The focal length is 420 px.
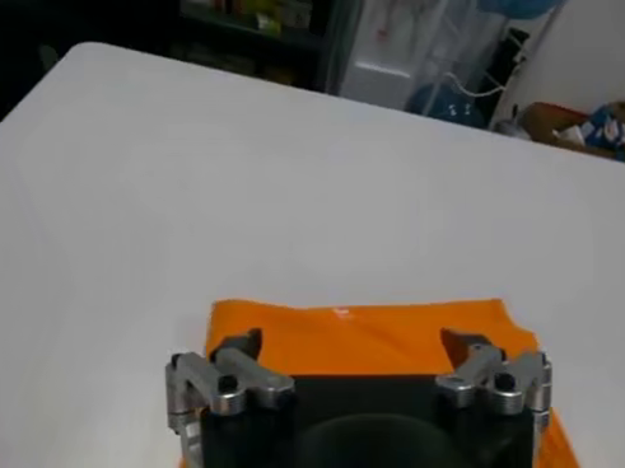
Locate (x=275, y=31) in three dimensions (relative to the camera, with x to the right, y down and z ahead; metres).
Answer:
(-0.138, -0.771, 1.599)

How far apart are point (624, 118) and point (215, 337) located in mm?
2559

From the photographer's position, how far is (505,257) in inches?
17.61

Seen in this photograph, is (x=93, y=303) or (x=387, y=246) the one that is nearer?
(x=93, y=303)

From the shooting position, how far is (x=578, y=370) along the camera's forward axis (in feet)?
1.18

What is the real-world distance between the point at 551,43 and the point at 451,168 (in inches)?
76.19

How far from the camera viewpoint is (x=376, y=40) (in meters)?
1.57

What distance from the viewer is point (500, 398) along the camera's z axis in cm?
15.2

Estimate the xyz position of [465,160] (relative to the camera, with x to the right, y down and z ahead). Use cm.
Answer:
(21.6, -10.3, 58.0)

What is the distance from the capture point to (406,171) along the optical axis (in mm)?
525

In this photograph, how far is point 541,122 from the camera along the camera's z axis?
2.07m

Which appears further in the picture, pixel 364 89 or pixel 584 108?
pixel 584 108

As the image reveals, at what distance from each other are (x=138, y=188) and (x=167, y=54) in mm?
1045

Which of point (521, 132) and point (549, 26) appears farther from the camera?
point (521, 132)

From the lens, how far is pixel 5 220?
0.33m

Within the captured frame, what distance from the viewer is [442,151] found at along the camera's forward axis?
0.58m

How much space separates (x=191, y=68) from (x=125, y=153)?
8.38 inches

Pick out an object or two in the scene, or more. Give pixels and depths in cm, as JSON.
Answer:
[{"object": "shirt", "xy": [354, 337], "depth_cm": 32.5}]
